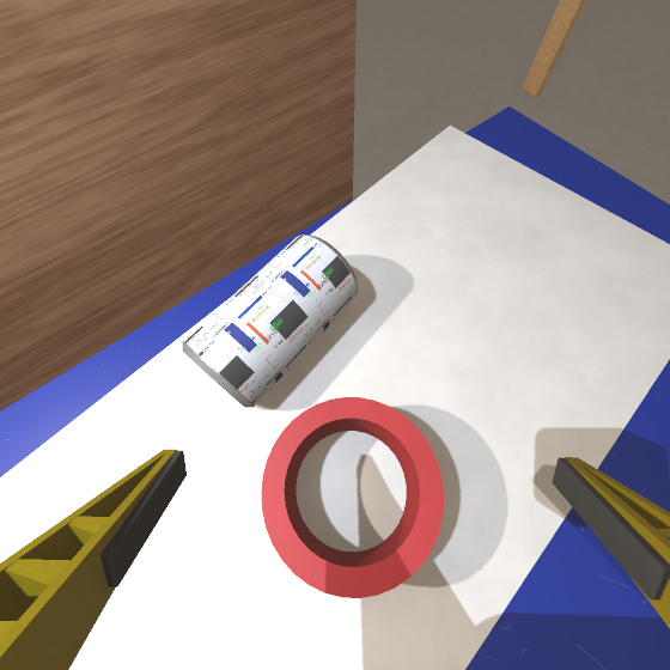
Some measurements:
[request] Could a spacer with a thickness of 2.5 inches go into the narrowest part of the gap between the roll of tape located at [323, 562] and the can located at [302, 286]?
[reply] no
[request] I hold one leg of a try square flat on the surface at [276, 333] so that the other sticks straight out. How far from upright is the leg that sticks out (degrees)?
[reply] 40
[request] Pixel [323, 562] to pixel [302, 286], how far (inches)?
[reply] 6.3
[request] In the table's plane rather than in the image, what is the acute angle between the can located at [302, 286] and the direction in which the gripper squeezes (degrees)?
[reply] 51
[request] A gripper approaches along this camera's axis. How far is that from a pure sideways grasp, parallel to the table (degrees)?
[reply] 65
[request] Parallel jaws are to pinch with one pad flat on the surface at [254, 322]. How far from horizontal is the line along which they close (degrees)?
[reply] 77
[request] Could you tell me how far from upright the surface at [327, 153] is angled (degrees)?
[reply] 0
